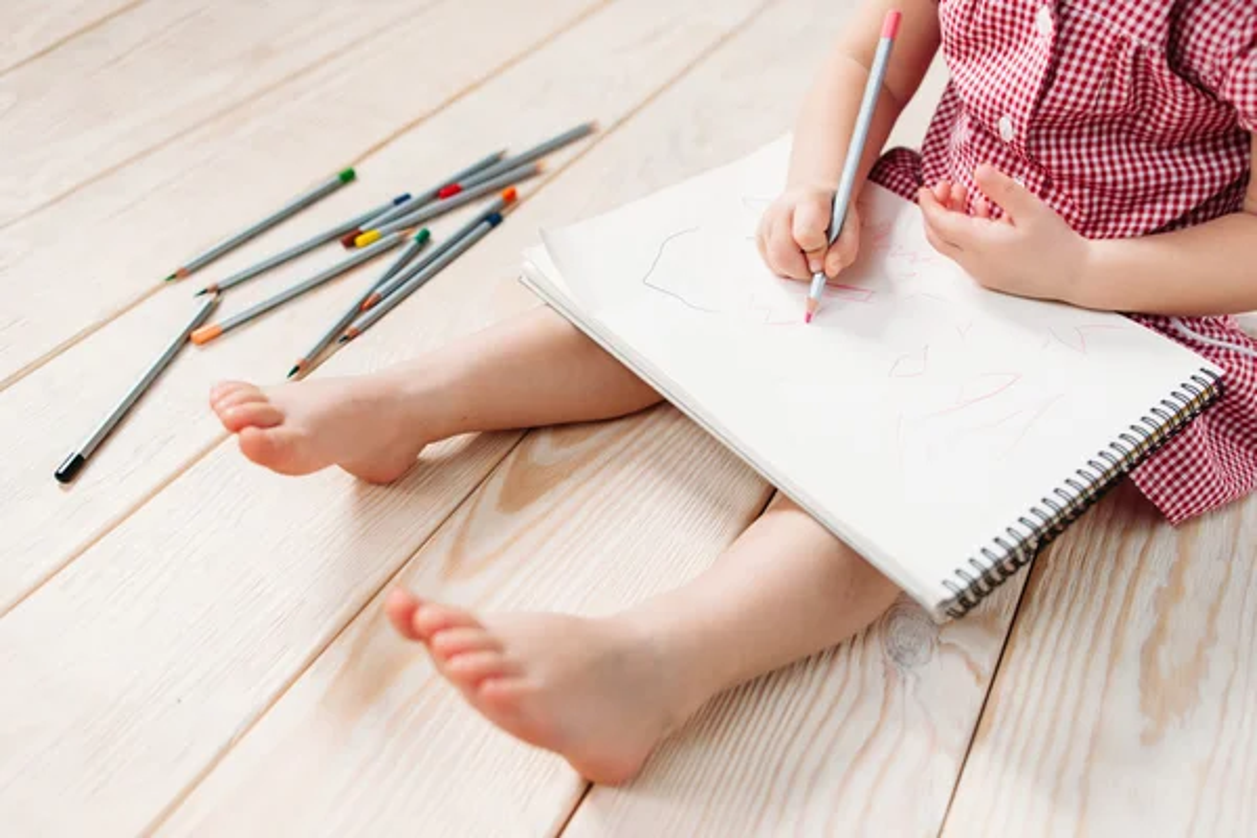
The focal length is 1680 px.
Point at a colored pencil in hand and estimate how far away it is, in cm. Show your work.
Location: (855, 153)
Edges: (807, 321), (895, 11)
Apparent span = √((895 − 807)² + (321 − 11)²) = 322 px
Real span ≈ 15.6 cm
Distance from the camera = focal length × real span / apparent span = 1680 × 15.6 / 322 = 81.4 cm
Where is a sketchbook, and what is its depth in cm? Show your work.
Location: (874, 376)
Edges: (528, 250), (1126, 470)
Apparent span = √((1126 − 528)² + (470 − 250)²) = 637 px
Real span ≈ 29.5 cm
Distance from the camera = focal length × real span / apparent span = 1680 × 29.5 / 637 = 77.8 cm
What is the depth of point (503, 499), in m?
0.834
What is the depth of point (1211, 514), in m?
0.829
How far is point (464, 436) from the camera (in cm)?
87.2
